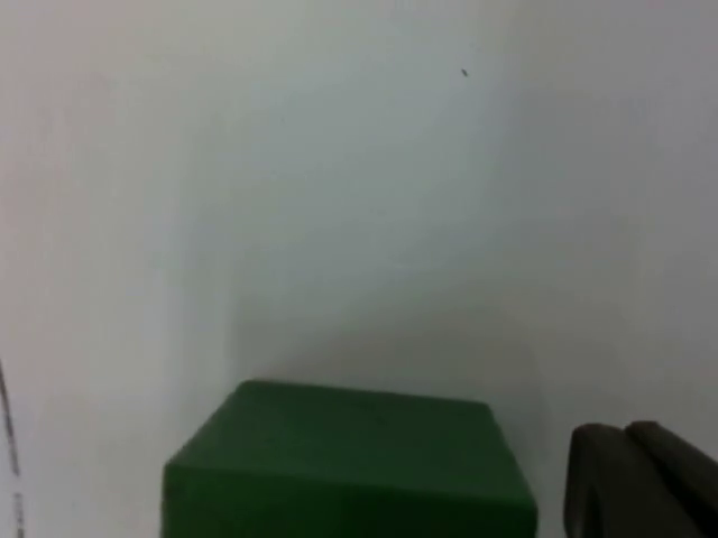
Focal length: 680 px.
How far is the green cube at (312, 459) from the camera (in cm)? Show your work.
True size: about 5.3 cm
Opposite edges: (171, 459), (514, 459)
Size in the image = 514 - 171 = 343 px
Depth = focal length * true size / size in the image = 680 * 5.3 / 343 = 10.5 cm
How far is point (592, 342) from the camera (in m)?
0.140
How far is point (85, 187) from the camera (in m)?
0.146
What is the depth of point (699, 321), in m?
0.139
